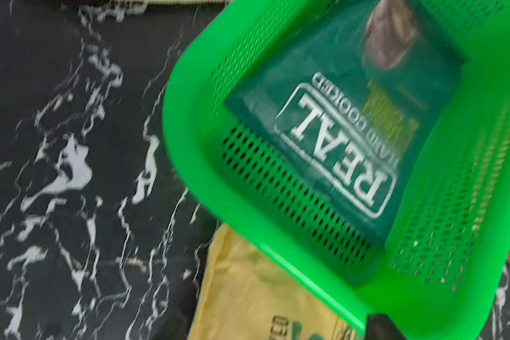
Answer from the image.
Horizontally in the photo, is the path from the green basket at (428, 280) to the dark green bag at (346, 98) to the right or to the left? left
Would moving the gripper ahead by 50 centimeters carry its fingertips past the dark green bag at (346, 98)? yes
In image coordinates, must the green basket at (428, 280) move up or down to reach the dark green bag at (346, 98)? up
